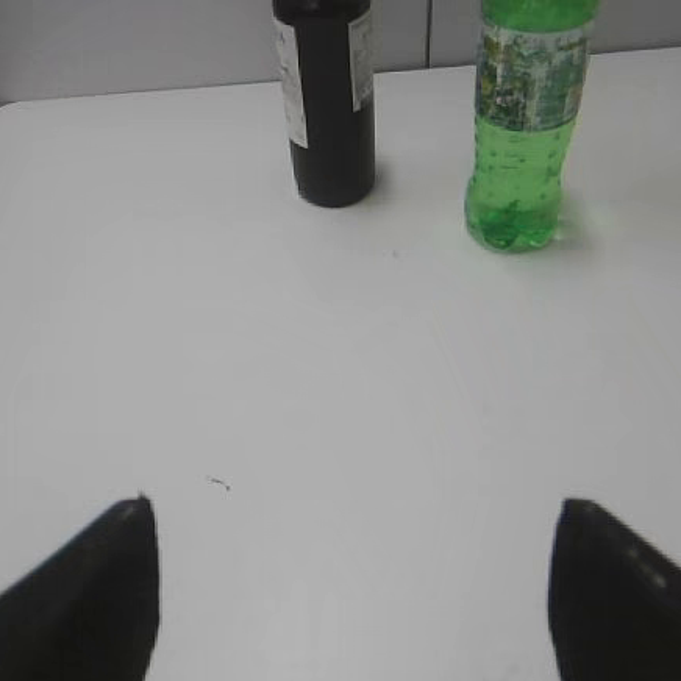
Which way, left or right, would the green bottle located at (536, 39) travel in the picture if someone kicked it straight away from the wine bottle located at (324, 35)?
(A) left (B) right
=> (B)
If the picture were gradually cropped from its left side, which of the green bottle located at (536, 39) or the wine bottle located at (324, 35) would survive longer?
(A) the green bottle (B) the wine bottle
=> (A)
